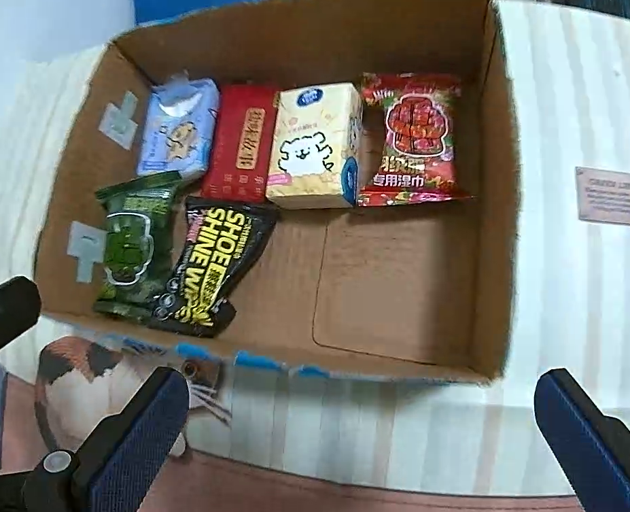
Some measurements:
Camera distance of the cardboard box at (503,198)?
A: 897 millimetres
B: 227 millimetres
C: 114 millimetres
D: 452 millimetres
B
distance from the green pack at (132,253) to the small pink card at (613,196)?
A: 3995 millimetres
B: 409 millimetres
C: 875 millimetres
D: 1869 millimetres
B
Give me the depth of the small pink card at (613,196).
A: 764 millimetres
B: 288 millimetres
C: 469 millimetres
B
